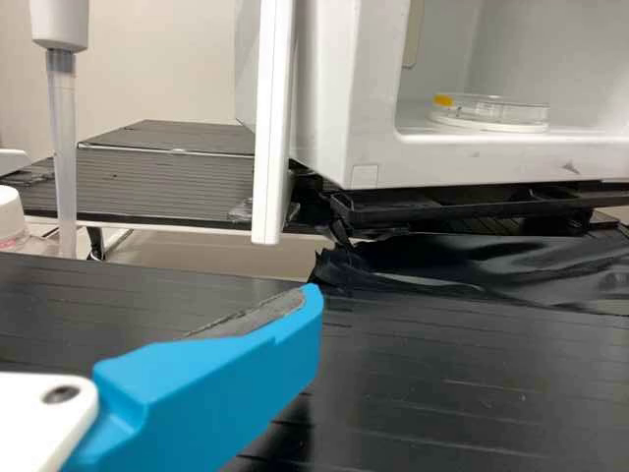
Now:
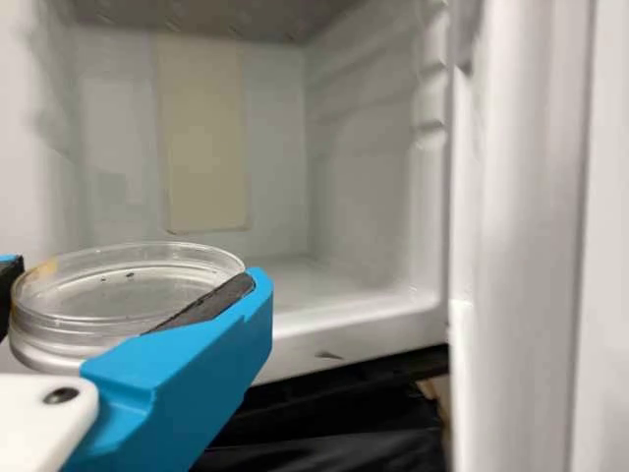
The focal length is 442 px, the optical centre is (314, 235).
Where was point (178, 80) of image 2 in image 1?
out of view
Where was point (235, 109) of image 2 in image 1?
out of view
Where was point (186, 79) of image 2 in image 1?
out of view
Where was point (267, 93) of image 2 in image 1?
out of view
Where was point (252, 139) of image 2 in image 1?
out of view
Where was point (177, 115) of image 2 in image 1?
out of view
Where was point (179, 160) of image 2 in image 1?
out of view
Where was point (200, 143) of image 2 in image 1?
out of view
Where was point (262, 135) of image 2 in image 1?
out of view
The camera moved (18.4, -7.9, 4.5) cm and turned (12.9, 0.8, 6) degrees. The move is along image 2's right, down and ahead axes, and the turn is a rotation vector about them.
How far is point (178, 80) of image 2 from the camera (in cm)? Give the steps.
Match in image 1: out of view, so can't triangulate
Depth ≈ 47.3 cm
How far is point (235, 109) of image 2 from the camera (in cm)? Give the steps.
Match in image 1: out of view, so can't triangulate
Depth ≈ 49.7 cm
